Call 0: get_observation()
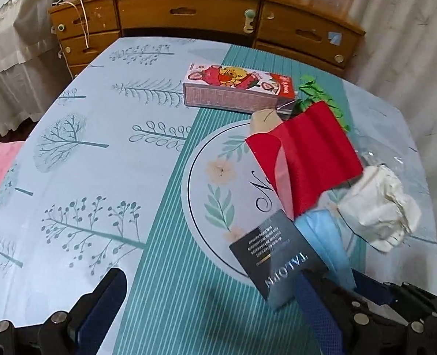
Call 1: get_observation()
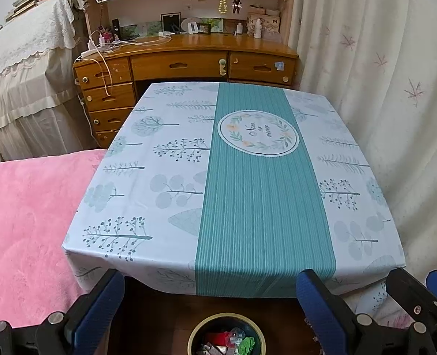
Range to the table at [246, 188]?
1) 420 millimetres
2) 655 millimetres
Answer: 1)
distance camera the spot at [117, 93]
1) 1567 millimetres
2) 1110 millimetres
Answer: 2)
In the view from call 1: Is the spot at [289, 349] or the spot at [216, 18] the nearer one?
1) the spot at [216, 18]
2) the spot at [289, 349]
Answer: 2)
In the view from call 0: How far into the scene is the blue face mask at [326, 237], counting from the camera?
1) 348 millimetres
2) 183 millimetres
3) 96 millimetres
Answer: 2)
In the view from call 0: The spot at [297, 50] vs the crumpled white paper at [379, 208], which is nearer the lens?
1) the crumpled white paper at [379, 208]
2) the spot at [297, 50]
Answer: 1)
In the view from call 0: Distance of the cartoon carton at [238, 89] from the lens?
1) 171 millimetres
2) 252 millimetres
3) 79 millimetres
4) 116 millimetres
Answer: 2)
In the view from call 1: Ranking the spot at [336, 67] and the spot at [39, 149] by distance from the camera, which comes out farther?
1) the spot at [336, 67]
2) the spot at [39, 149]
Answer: 2)
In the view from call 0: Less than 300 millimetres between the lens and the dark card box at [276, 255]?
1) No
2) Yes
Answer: 2)
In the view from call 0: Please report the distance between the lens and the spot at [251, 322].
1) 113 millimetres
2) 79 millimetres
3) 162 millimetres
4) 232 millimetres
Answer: 3)
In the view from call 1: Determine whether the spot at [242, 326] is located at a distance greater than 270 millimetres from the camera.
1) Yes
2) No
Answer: 1)
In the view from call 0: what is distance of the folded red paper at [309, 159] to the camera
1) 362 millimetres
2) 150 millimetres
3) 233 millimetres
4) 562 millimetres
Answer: 3)
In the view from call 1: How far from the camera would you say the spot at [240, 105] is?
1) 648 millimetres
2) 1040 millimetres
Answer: 1)
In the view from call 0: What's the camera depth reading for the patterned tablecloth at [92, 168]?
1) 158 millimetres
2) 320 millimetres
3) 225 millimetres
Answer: 3)
